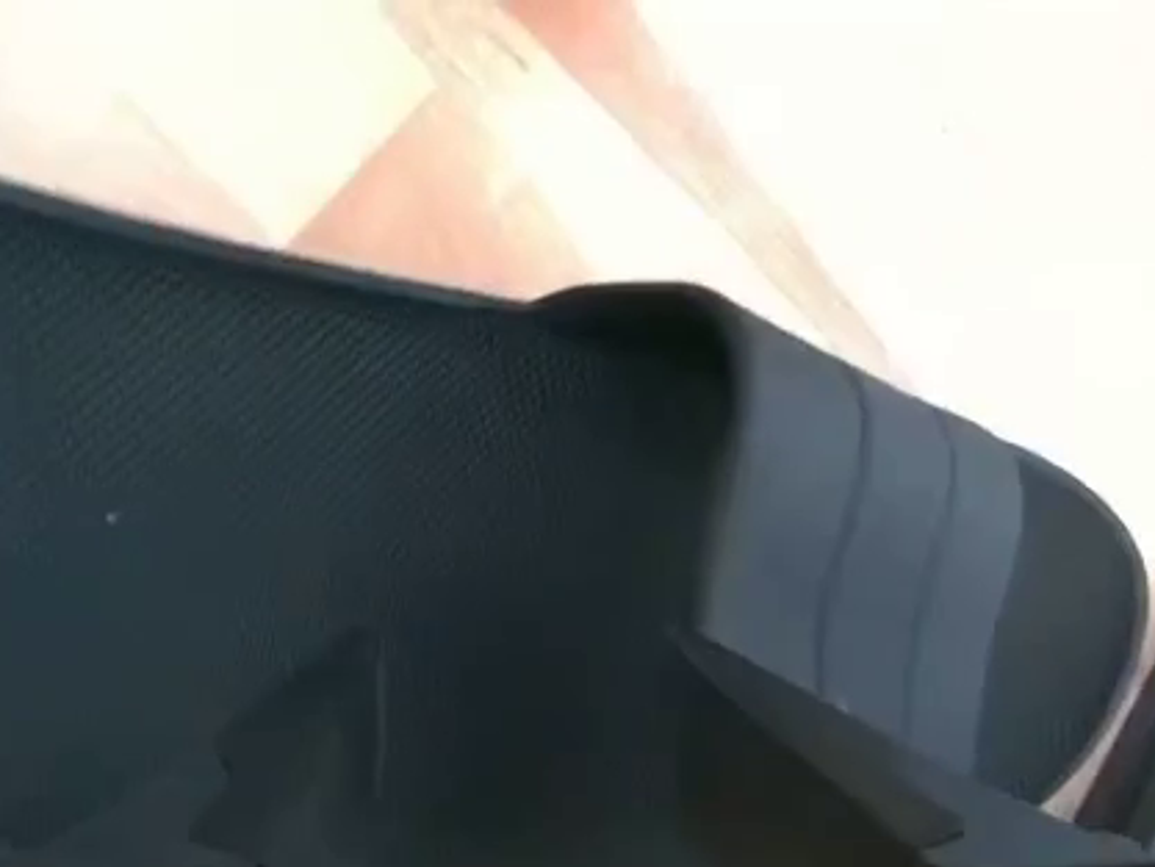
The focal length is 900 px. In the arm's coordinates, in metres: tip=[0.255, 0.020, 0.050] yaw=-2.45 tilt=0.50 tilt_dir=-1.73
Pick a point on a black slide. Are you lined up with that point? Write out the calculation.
Black slide: pixel (31, 458)
Spot straight below the gripper: (392, 597)
Error right in the image ≈ -0.057 m
Error up in the image ≈ 0.024 m
Image right, in the arm's axes = (cos(yaw), sin(yaw)) = (cos(-2.45), sin(-2.45)) = (-0.770, -0.638)
Image up, in the arm's axes = (-sin(yaw), cos(yaw)) = (0.638, -0.770)
Move = error right × image right + error up × image up = -0.057 × (-0.770, -0.638) + 0.024 × (0.638, -0.770) = (0.059, 0.018) m
Goal = tip + move = (0.255, 0.020) + (0.059, 0.018) = (0.314, 0.038) m
Distance to move = √(0.059² + 0.018²) = 0.062 m
Lined up (within 0.02 m)? 0.062 ≥ 0.02, so no
